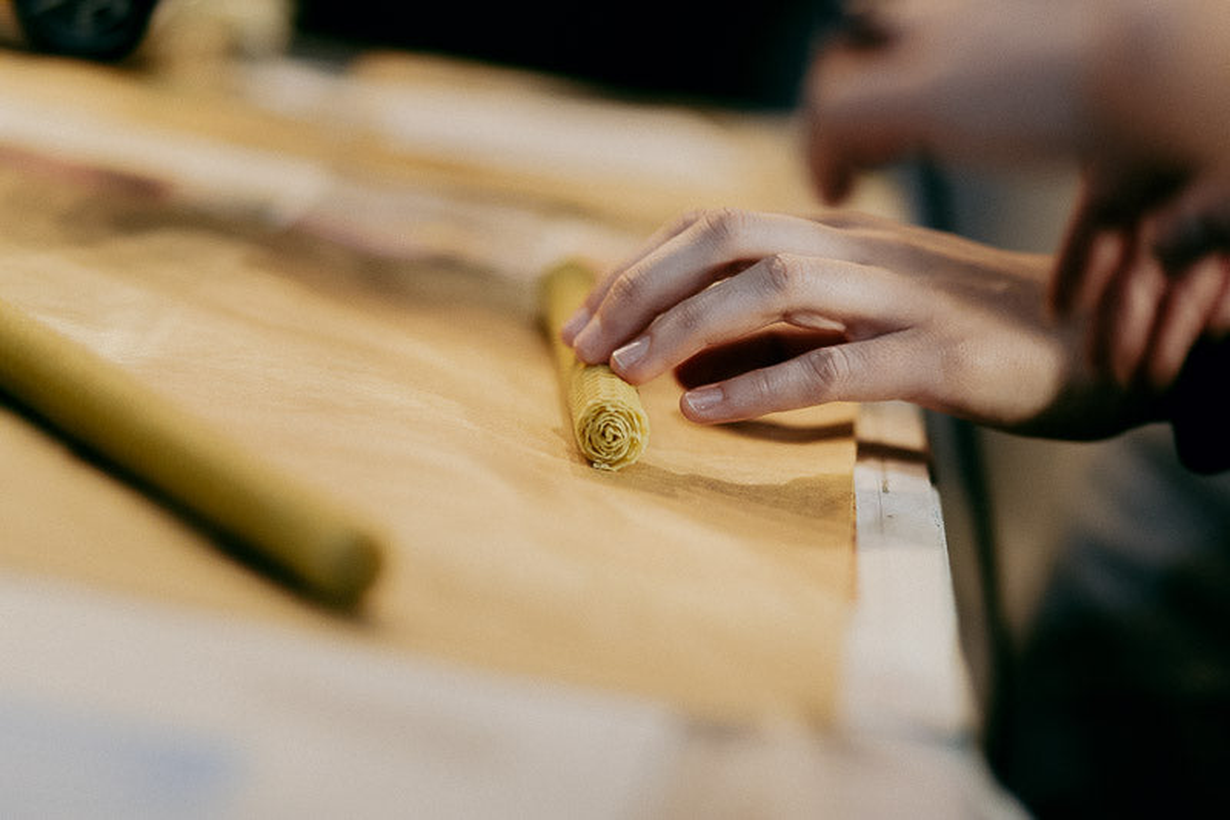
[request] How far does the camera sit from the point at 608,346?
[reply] 36.8 cm.
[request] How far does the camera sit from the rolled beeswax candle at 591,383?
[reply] 35.2 cm.
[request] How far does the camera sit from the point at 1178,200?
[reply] 36.1 cm.
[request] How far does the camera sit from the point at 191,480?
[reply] 28.6 cm.
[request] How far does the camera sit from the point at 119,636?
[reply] 26.0 cm.
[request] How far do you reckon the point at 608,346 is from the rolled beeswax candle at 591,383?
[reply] 2.1 cm.
